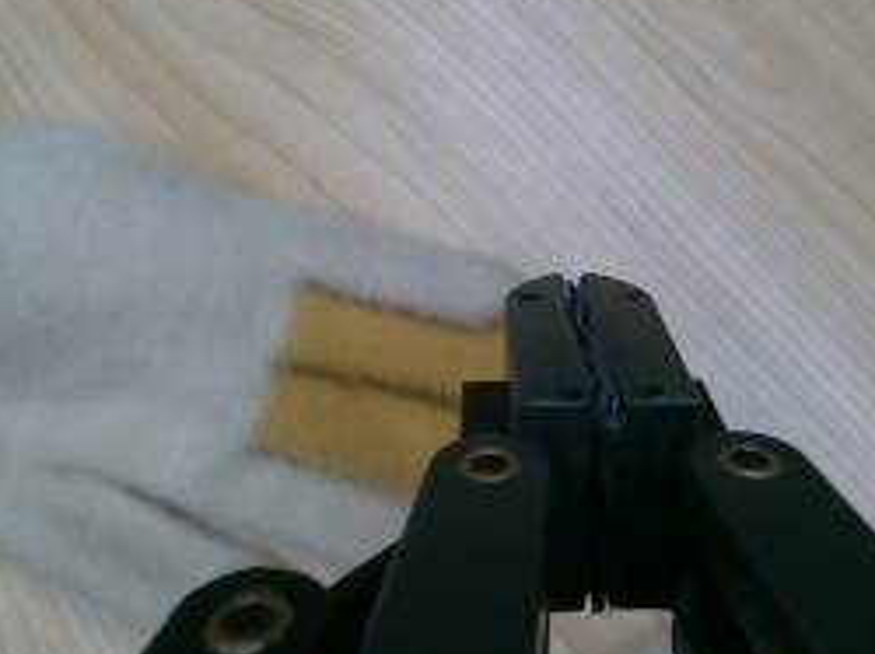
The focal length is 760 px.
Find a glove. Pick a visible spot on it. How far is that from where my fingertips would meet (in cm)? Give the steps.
Where the fingertips would meet: pixel (566, 327), depth ≈ 11.2 cm
Glove: pixel (89, 340), depth ≈ 17.5 cm
Forward = object depth - fingertip depth = 17.5 - 11.2 = 6.3 cm
Right of the fingertips ≈ -10.5 cm
Down from the fingertips ≈ 0.7 cm
Total distance = √(forward² + right² + down²) = √(6.3² + (-10.5)² + 0.7²) = 12.3 cm
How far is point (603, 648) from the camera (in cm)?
16.2
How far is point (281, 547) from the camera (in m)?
0.165
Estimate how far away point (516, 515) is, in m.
0.063
